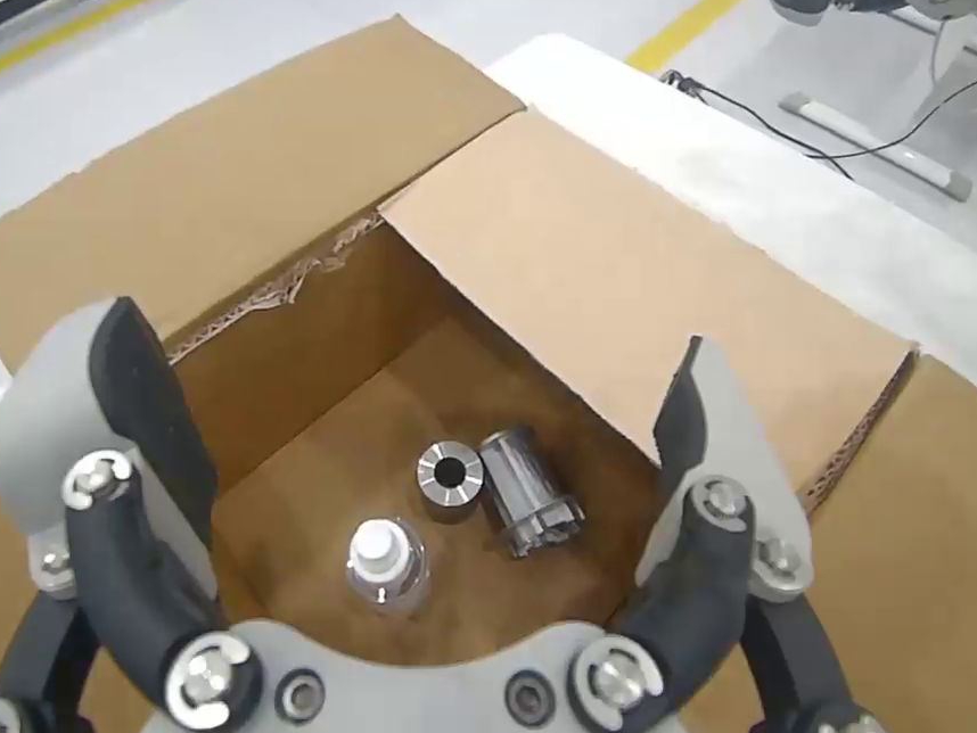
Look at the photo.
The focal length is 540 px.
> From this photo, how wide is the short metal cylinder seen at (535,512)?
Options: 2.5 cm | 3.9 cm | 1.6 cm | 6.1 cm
3.9 cm
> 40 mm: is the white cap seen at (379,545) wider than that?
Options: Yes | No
No
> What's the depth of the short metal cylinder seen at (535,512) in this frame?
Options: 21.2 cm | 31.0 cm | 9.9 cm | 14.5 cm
31.0 cm
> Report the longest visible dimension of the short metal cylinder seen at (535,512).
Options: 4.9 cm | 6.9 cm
6.9 cm
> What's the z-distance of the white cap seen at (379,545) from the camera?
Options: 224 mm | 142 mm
224 mm
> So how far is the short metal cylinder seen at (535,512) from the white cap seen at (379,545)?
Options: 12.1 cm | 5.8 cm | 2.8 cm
12.1 cm
